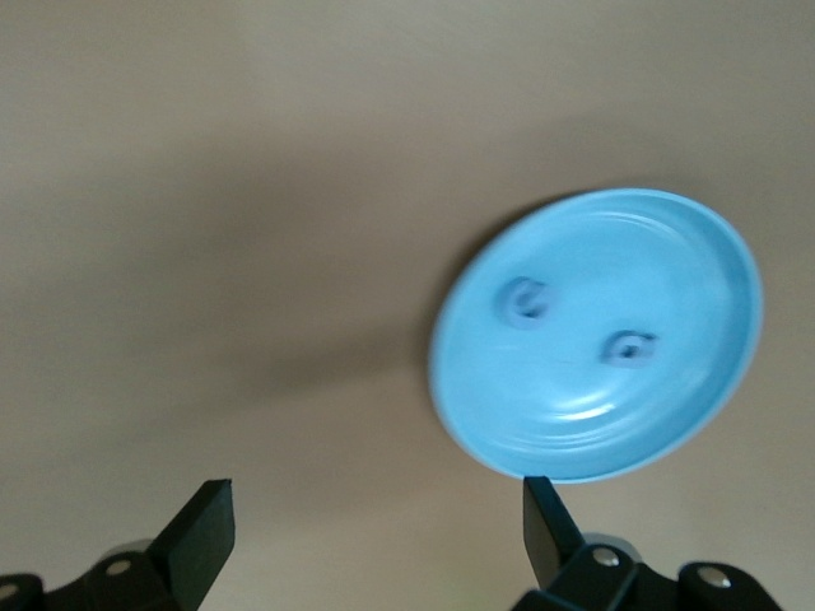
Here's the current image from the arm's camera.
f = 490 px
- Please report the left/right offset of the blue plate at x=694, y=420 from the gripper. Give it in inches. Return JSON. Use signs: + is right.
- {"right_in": 7.9}
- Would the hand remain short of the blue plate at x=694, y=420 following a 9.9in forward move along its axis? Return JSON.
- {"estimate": false}
